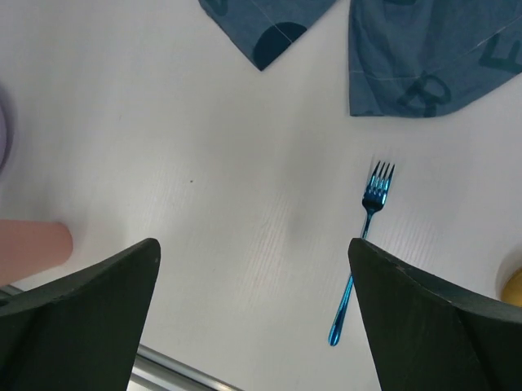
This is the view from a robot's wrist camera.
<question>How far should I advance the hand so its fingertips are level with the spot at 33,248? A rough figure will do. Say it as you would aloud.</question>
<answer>eleven centimetres</answer>
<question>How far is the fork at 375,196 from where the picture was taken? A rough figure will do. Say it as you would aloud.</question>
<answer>thirty-five centimetres</answer>
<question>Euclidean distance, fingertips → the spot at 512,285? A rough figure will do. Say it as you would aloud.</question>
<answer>thirty-one centimetres</answer>
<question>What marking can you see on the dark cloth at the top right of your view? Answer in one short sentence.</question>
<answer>It has dark letters printed on it.</answer>
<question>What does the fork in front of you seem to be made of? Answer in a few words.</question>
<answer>Shiny blue-tinted metal.</answer>
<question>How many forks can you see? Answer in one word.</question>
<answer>One</answer>
